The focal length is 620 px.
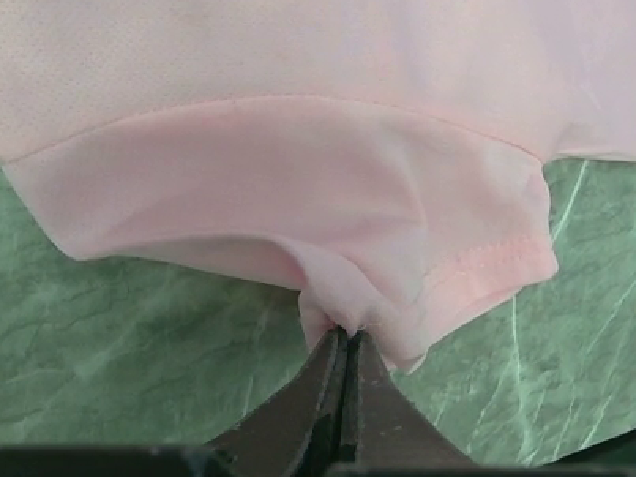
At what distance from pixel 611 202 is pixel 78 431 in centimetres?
23.4

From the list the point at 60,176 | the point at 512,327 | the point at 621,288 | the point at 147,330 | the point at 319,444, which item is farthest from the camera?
the point at 621,288

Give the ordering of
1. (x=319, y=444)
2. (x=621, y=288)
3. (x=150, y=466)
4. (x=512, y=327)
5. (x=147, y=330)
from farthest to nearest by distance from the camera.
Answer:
(x=621, y=288) > (x=512, y=327) > (x=147, y=330) > (x=319, y=444) > (x=150, y=466)

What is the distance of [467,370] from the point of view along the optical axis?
25.1cm

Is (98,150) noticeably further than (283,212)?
No

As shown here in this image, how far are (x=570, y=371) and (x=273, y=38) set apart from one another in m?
0.205

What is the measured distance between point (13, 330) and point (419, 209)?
0.130 meters

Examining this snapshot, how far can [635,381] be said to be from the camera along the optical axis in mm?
309

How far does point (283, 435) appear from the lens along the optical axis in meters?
0.084

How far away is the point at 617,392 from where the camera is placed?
0.304 meters

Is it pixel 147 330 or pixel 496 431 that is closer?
pixel 147 330

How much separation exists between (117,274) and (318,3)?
99mm

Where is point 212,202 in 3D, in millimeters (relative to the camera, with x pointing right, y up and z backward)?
(-30, 10, -185)

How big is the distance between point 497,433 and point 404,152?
13.9 cm

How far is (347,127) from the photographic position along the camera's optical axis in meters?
0.198

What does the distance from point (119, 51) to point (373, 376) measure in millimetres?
113

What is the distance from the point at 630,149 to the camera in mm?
264

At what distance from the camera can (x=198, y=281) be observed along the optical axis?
0.191 meters

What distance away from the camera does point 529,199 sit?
22.4cm

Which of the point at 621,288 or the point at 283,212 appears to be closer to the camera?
the point at 283,212

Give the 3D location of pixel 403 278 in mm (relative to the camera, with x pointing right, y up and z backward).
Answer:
(30, -14, -214)

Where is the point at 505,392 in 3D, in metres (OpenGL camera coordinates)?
(0.083, -0.068, -0.264)

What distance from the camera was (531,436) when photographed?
278 mm
